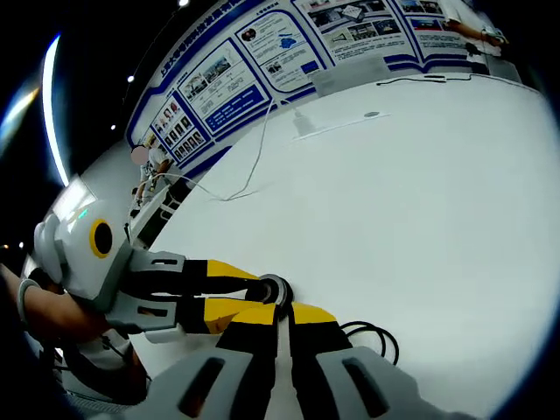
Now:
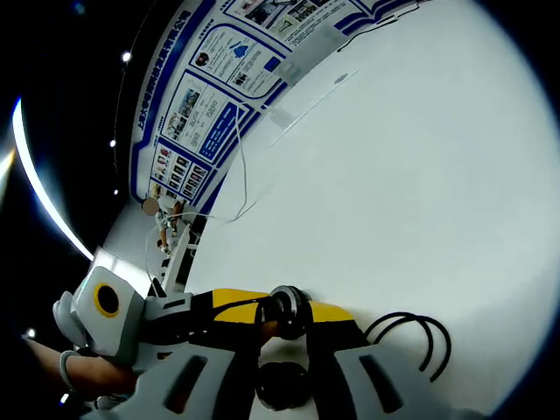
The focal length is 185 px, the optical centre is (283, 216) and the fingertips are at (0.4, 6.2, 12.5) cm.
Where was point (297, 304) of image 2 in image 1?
[284, 295]
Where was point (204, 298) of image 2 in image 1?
[197, 265]
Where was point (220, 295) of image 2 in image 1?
[215, 266]
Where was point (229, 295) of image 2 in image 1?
[224, 269]
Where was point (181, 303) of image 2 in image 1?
[172, 263]
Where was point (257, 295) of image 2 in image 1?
[248, 275]
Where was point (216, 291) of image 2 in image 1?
[211, 262]
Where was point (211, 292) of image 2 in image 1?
[206, 261]
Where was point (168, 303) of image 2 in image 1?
[158, 259]
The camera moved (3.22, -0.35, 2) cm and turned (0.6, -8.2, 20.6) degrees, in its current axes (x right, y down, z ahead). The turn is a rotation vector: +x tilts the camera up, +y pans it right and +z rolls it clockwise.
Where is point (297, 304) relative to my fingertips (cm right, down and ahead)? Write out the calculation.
In image 1: (284, 295)
Lens distortion: small
Without the rotation = (284, 295) rotated by (-0.6, 8.2, -20.6) degrees = (339, 289)
Parallax in x = 339 − 297 = 42 px
Pixels from centre = 339 − 283 = 56 px
Depth = (focal length × move right − pixels from centre × move ahead) ÷ parallax = (185 × 3.22 − 56 × 2) ÷ 42 = (595.7 − 112) ÷ 42 = 483.7 ÷ 42 = 11.5 cm
Right of the camera ≈ 1.0 cm
Down from the camera ≈ 6.0 cm
Offset = (right, down, depth) − fingertips = (1.0, 6.0, 11.5) − (0.4, 6.2, 12.5) = (0.6, -0.2, -1.0) cm
If I closed now, would that point be between the fingertips? yes
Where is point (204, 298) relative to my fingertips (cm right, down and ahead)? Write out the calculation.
In image 1: (197, 265)
Lens distortion: too large to triangulate
Depth ≈ 13.2 cm
Right of the camera ≈ -6.5 cm
Down from the camera ≈ 6.8 cm
Offset = (right, down, depth) − fingertips = (-6.5, 6.8, 13.2) − (0.4, 6.2, 12.5) = (-6.9, 0.6, 0.7) cm
If I closed now, would that point be between the fingertips? no
